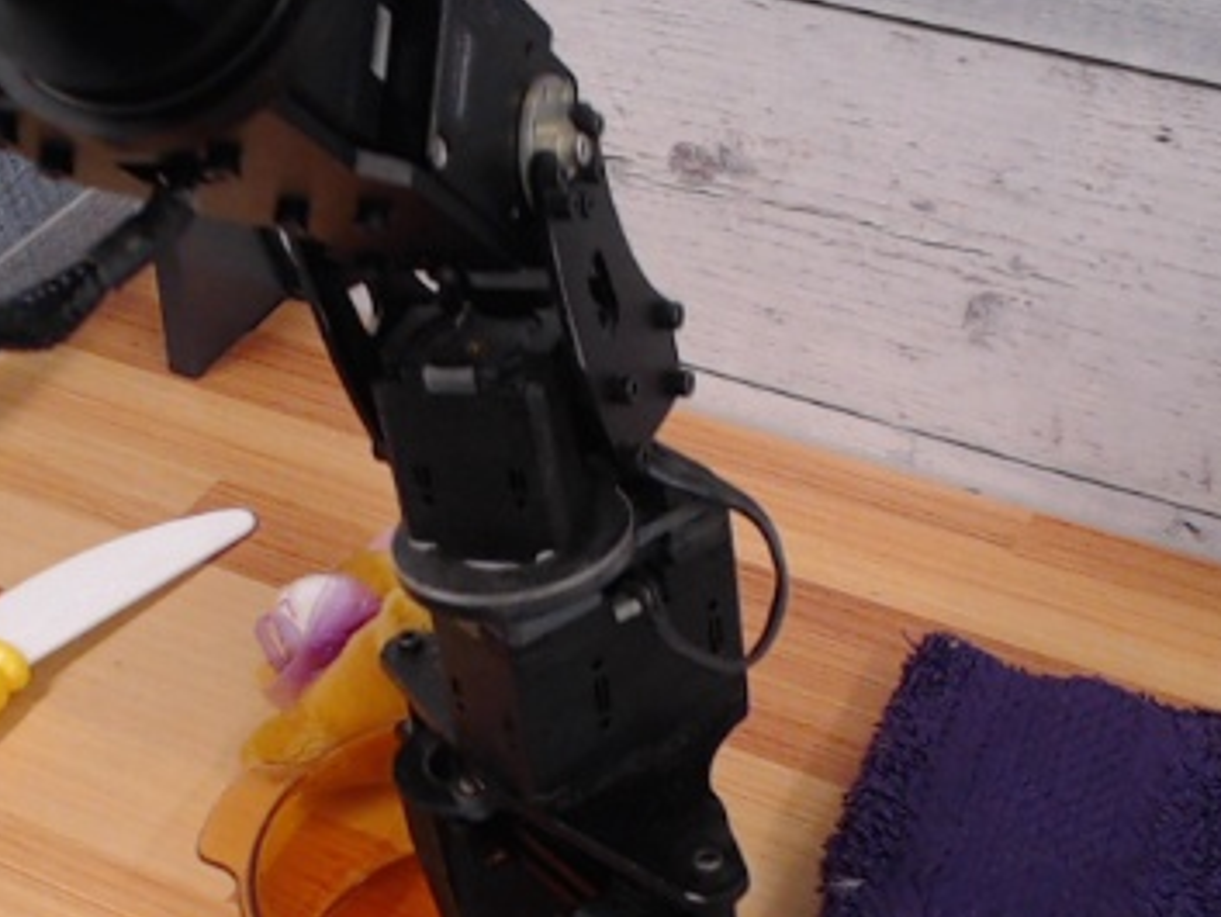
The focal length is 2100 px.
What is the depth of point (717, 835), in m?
0.343
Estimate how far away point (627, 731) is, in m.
0.359
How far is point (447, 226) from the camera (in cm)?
27.6
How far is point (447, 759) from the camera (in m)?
0.393
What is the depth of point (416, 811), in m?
0.394
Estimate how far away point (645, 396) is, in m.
0.333
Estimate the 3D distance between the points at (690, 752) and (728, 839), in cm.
2.5
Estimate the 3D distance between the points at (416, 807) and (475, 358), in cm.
10.5
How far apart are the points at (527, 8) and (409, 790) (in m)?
0.153
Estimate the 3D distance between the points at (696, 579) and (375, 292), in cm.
7.1
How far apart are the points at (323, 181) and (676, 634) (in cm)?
11.6
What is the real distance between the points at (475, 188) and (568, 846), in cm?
13.4
